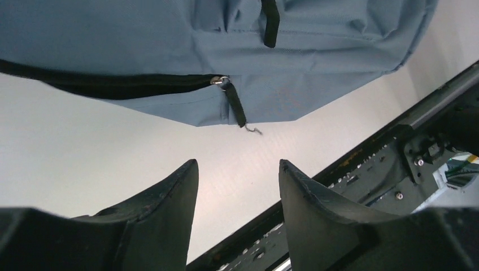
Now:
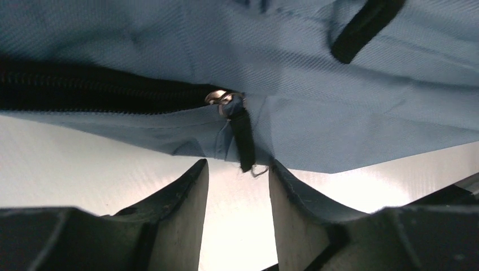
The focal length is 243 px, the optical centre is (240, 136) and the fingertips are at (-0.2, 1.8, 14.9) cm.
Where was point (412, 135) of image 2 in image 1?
[332, 83]
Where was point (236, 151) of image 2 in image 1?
[233, 116]
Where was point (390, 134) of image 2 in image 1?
[321, 85]
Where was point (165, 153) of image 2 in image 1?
[192, 125]
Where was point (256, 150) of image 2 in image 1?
[245, 113]
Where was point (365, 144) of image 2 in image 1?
[308, 95]
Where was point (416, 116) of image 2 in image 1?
[329, 71]
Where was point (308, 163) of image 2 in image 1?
[279, 115]
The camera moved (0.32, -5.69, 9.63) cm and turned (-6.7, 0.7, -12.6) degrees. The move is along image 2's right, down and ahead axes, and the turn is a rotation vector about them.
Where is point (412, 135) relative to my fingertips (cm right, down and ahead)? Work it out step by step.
Same point in image 1: (332, 83)
Lens distortion: small
Without the rotation = (332, 83) rotated by (6.7, -0.7, 12.6) degrees = (344, 75)
Parallax in x = 344 - 412 = -68 px
Pixels from centre = 344 - 240 = 104 px
Depth = (focal length * move right - pixels from centre * move ahead) / parallax = (243 * 0.32 - 104 * 9.63) / (-68) = (77.76 - 1001.52) / (-68) = -923.76 / (-68) = 13.6 cm
Right of the camera = (x - centre x) * depth / focal length = (412 - 240) * 13.6 / 243 = 9.6 cm
Down from the camera = (y - centre y) * depth / focal length = (135 - 136) * 13.6 / 243 = -0.1 cm
Offset = (right, down, depth) - fingertips = (9.6, -0.1, 13.6) - (-0.2, 1.8, 14.9) = (9.8, -1.9, -1.3) cm
Between the fingers? no
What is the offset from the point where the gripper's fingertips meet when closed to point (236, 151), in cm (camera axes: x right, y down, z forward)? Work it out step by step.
Same point in image 1: (233, 116)
Lens distortion: small
Without the rotation = (233, 116) rotated by (6.7, -0.7, 12.6) degrees = (238, 86)
Parallax in y = 86 - 151 = -65 px
Pixels from centre = 86 - 136 = -50 px
Depth = (focal length * move down - pixels from centre * move ahead) / parallax = (243 * (-5.69) - (-50) * 9.63) / (-65) = (-1382.67 - (-481.5)) / (-65) = -901.17 / (-65) = 13.9 cm
Right of the camera = (x - centre x) * depth / focal length = (236 - 240) * 13.9 / 243 = -0.2 cm
Down from the camera = (y - centre y) * depth / focal length = (151 - 136) * 13.9 / 243 = 0.9 cm
Offset = (right, down, depth) - fingertips = (-0.2, 0.9, 13.9) - (-0.2, 1.8, 14.9) = (0.0, -0.9, -1.0) cm
Between the fingers? maybe
